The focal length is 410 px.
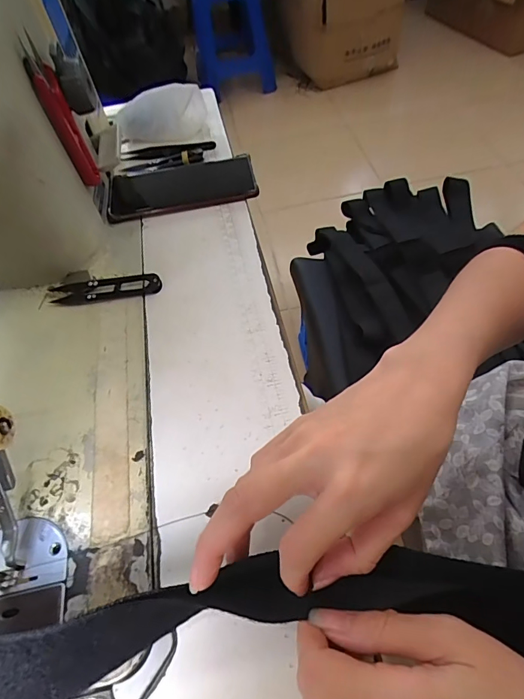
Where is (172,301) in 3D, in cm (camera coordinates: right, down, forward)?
(-8.2, -4.4, 37.6)

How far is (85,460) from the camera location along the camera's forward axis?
11.68 inches

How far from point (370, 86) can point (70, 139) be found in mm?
2320

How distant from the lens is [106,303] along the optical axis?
37.8 centimetres

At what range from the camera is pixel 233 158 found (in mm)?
487

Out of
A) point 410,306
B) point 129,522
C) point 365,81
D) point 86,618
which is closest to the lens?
point 86,618

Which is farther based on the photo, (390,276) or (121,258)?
(390,276)

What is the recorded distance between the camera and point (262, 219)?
5.103 ft

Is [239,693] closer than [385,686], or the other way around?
[385,686]

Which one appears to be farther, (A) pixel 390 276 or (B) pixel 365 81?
(B) pixel 365 81

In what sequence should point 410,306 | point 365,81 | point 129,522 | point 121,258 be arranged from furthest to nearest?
1. point 365,81
2. point 410,306
3. point 121,258
4. point 129,522

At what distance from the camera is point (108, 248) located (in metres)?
0.422

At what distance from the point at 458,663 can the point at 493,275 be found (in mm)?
236

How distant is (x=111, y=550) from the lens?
260mm

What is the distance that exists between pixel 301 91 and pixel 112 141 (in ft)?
5.659

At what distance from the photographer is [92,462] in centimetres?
29.6

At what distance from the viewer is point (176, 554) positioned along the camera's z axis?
256 mm

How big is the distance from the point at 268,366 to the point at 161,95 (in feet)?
1.233

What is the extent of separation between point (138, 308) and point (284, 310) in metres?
0.977

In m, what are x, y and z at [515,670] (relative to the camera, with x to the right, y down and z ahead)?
(0.103, 0.131, 0.163)

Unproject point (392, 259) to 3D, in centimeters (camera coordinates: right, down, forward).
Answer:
(29.0, -19.9, 90.1)

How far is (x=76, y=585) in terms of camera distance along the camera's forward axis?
0.824ft

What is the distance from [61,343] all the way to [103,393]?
0.226ft
